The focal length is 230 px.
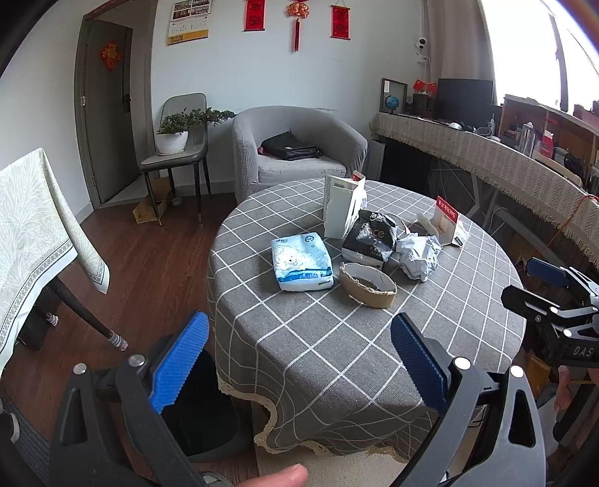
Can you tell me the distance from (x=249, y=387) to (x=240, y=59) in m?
1.790

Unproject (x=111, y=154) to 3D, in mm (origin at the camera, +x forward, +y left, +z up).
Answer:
(1663, 1958, 980)

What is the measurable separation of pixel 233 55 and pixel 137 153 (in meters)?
1.791

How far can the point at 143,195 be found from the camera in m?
1.712

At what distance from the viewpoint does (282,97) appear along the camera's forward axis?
1.392 metres

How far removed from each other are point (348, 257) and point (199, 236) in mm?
1152

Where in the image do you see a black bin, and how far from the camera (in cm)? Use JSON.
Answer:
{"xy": [202, 412], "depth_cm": 48.2}

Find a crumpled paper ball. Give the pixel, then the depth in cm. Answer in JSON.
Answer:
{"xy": [419, 251], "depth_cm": 22.7}

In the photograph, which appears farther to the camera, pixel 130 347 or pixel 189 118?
pixel 189 118

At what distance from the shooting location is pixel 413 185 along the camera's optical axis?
1608 millimetres

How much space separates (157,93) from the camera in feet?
3.858

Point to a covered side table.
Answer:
(33,232)

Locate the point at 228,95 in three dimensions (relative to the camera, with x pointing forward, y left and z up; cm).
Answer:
(131.9, 49.5, 108.4)

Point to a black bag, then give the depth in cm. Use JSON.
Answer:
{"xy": [370, 239], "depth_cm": 25.5}

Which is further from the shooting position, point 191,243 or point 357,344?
point 191,243

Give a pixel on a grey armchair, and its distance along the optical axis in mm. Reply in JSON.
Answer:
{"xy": [299, 168], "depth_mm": 1122}

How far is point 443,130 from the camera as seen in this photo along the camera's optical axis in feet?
2.929

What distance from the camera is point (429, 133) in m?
1.010

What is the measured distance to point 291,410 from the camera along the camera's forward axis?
0.168 m

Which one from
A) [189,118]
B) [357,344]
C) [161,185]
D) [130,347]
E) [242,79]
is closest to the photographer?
[357,344]

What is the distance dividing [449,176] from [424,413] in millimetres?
1714

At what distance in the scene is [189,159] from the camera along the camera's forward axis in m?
1.129

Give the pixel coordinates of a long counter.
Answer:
[505, 165]
